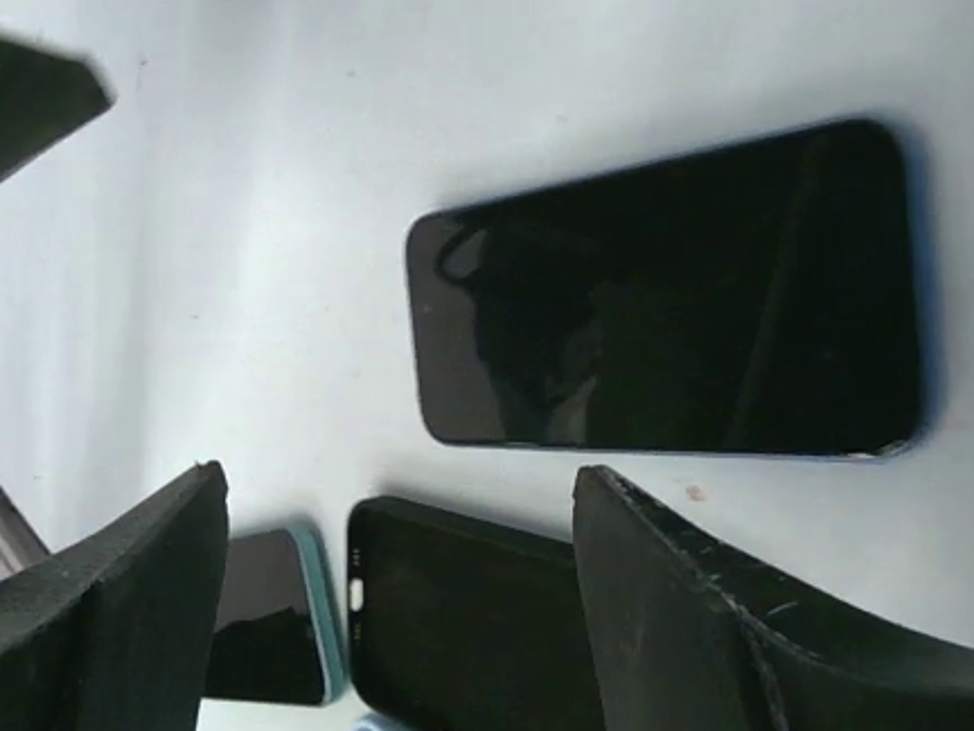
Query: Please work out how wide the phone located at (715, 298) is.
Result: approximately 6.9 cm
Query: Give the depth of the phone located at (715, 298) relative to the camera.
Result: approximately 20.2 cm
